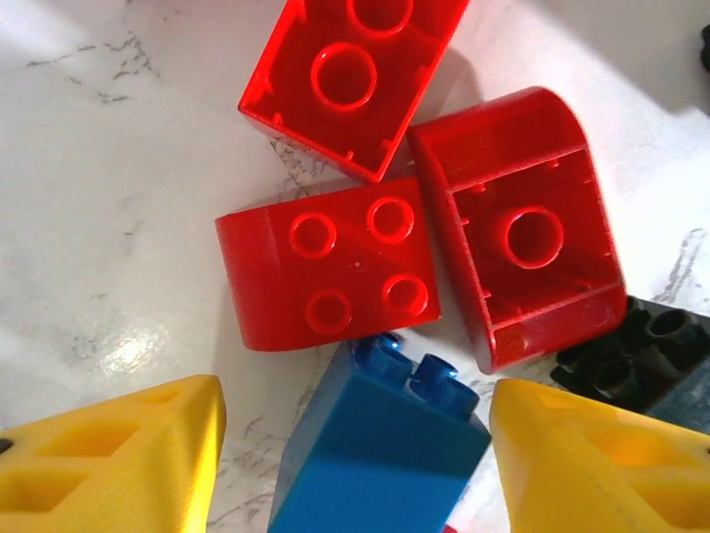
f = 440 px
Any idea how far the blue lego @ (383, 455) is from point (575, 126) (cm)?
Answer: 7.7 cm
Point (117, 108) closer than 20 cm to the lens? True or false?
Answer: true
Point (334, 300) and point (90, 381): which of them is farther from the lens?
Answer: point (90, 381)
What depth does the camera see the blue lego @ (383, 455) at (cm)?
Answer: 8.4 cm
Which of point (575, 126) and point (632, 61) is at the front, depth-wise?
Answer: point (575, 126)
